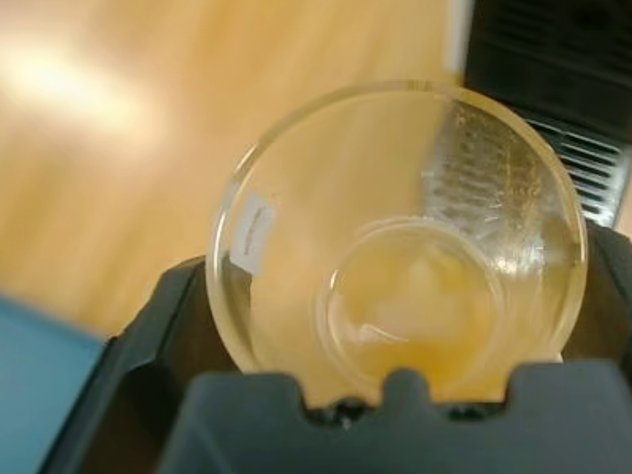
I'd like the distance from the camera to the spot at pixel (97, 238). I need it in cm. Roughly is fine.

25 cm.

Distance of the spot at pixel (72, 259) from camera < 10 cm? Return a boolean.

False

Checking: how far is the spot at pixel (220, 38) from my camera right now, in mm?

282 mm.

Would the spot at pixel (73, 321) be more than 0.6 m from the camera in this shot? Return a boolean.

False

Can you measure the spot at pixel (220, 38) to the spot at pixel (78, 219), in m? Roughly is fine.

0.12 m.

